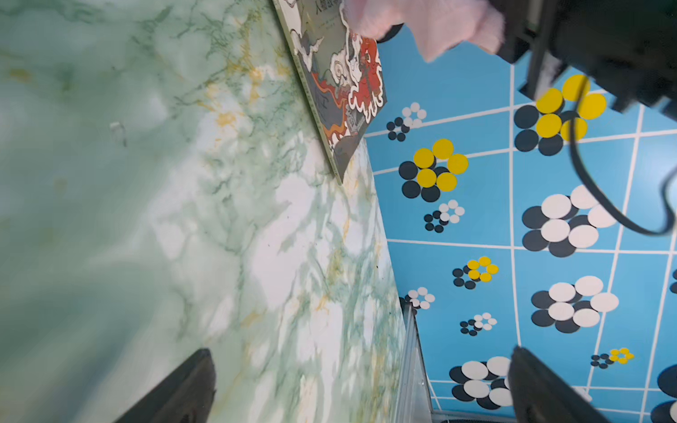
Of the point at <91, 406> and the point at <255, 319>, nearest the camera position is the point at <91, 406>.
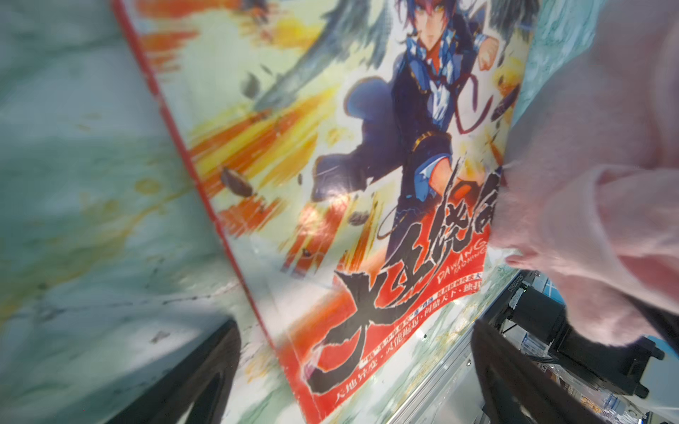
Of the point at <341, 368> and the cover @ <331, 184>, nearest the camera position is the cover @ <331, 184>.
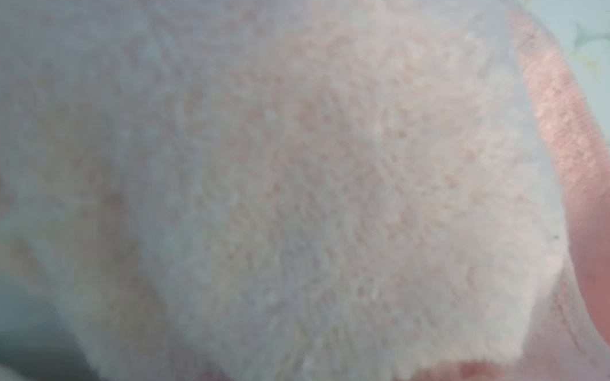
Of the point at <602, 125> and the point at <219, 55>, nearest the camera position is the point at <219, 55>.
